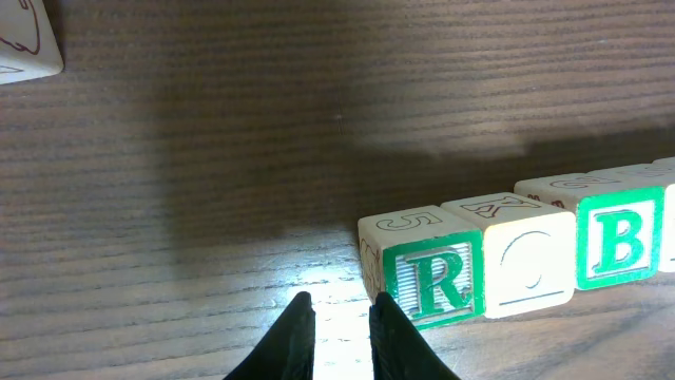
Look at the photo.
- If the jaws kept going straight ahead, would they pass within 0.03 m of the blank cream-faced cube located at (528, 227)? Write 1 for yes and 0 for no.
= 0
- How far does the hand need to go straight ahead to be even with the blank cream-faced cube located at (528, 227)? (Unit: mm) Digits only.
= 14
